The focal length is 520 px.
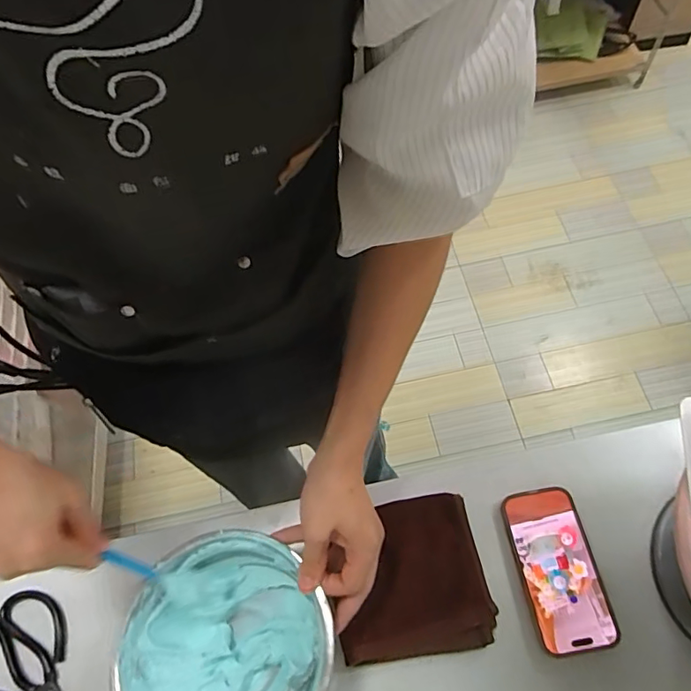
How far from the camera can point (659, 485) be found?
1.121 m

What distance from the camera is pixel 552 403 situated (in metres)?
1.369

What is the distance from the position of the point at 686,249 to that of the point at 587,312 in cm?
37.1

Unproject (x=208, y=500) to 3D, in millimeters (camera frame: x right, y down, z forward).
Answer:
(-354, 406, 1329)

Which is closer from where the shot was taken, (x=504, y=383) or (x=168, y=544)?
(x=168, y=544)

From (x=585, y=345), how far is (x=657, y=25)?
3.850 ft

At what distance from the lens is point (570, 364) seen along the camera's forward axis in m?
1.420

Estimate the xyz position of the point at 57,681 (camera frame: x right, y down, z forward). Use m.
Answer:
(-0.274, 0.321, 0.481)

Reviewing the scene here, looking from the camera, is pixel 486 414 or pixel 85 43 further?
pixel 486 414

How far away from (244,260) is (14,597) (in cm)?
42.9

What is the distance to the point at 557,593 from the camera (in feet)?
1.538

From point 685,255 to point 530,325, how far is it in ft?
1.704

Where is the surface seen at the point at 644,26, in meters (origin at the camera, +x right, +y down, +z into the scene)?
(1.015, -1.073, 1.787)

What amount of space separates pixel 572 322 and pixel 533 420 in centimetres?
33.0

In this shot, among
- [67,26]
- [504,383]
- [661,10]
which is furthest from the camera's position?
[661,10]

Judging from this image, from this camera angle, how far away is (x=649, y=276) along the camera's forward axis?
1.515m

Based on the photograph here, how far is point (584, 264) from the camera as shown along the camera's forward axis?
156.3 cm

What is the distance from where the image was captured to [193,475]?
4.497 feet

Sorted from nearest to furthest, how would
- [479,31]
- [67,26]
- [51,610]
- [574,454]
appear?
[67,26] → [479,31] → [51,610] → [574,454]

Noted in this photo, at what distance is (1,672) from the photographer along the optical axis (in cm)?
48.9

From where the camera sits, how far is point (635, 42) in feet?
5.912

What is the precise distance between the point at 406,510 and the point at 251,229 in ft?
1.075

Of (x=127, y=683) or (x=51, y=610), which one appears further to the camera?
(x=51, y=610)
